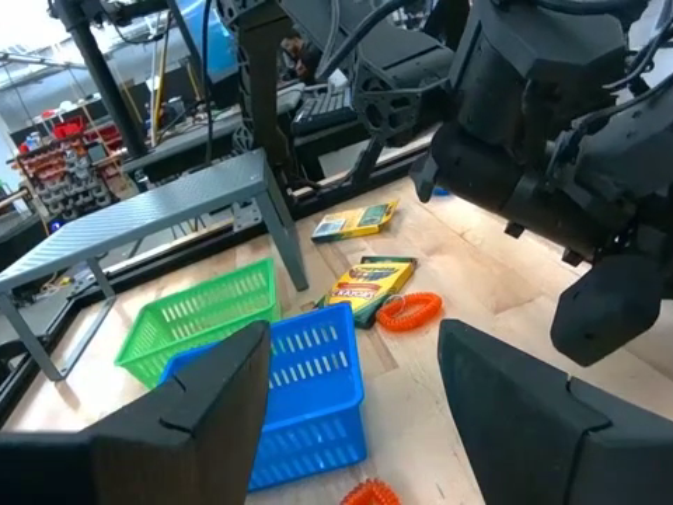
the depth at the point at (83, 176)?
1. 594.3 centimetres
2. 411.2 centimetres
2
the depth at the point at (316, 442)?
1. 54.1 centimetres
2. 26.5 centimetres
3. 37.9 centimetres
2
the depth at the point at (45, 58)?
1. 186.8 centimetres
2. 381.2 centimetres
2
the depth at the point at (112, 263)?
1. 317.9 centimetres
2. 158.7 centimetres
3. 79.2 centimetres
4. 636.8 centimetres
3
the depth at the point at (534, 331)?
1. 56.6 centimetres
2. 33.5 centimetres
2
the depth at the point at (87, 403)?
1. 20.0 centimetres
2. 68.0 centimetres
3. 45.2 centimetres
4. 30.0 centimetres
3
